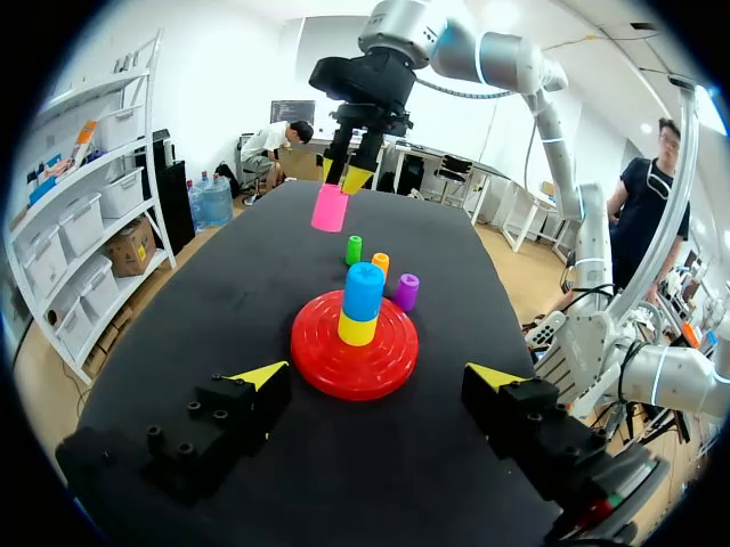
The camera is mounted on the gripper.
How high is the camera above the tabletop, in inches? 10.6 inches
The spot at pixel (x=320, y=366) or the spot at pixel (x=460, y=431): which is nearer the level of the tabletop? The spot at pixel (x=460, y=431)
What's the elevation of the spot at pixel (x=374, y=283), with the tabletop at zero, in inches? 4.7 inches
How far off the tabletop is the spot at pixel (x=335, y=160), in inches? 8.3 inches
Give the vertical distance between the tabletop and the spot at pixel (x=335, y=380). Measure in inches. 0.8 inches
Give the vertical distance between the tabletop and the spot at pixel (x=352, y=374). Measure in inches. 0.8 inches
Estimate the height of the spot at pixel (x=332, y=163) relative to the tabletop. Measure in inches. 8.1 inches
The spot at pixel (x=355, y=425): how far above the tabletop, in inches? 0.0 inches
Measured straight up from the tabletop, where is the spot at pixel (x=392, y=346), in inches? 0.9 inches
